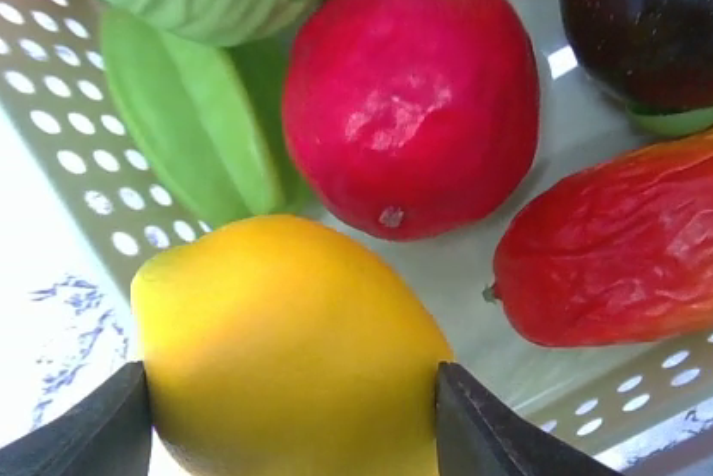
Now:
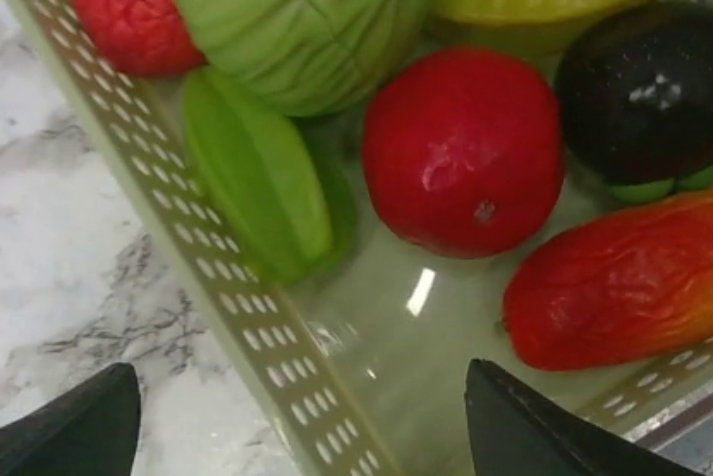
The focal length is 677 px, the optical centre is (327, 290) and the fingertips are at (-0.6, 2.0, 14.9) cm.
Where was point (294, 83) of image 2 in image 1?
[189, 15]
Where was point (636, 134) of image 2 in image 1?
[665, 49]
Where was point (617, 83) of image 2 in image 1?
out of view
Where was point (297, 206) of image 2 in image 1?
[234, 158]
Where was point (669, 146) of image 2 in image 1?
out of view
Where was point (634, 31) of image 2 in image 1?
out of view
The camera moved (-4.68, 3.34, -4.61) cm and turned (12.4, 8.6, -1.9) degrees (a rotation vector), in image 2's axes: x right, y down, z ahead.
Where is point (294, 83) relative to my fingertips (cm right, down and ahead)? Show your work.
Match in image 1: (189, 15)
Lens distortion: small
Without the rotation = (189, 15) rotated by (-12.4, -8.6, 1.9) degrees = (98, 161)
Shift in x = 98 − 294 = -196 px
Pixels from centre = 98 − 327 = -229 px
Depth = (focal length × move right − pixels from centre × move ahead) ÷ shift = (677 × (-4.68) − (-229) × (-4.61)) ÷ (-196) = (-3168.36 − 1055.69) ÷ (-196) = -4224.05 ÷ (-196) = 21.6 cm
Right of the camera = (x − centre x) × depth ÷ focal length = (294 − 327) × 21.6 ÷ 677 = -1.1 cm
Down from the camera = (y − centre y) × depth ÷ focal length = (83 − 290) × 21.6 ÷ 677 = -6.6 cm
From the fingertips = (right, down, depth) − fingertips = (-1.1, -6.6, 21.6) − (-0.6, 2.0, 14.9) = (-0.5, -8.6, 6.7) cm
If I closed now, would that point be between the fingertips? no
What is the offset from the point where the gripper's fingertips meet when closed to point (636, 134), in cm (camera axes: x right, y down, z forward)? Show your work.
Match in image 1: (665, 49)
Lens distortion: small
Without the rotation = (665, 49) rotated by (-12.4, -8.6, 1.9) degrees = (538, 222)
Shift in x = 538 − 636 = -98 px
Pixels from centre = 538 − 327 = 211 px
Depth = (focal length × move right − pixels from centre × move ahead) ÷ shift = (677 × (-4.68) − 211 × (-4.61)) ÷ (-98) = (-3168.36 − (-972.71)) ÷ (-98) = -2195.65 ÷ (-98) = 22.4 cm
Right of the camera = (x − centre x) × depth ÷ focal length = (636 − 327) × 22.4 ÷ 677 = 10.2 cm
Down from the camera = (y − centre y) × depth ÷ focal length = (134 − 290) × 22.4 ÷ 677 = -5.2 cm
From the fingertips = (right, down, depth) − fingertips = (10.2, -5.2, 22.4) − (-0.6, 2.0, 14.9) = (10.8, -7.2, 7.5) cm
If I closed now, would that point be between the fingertips? no
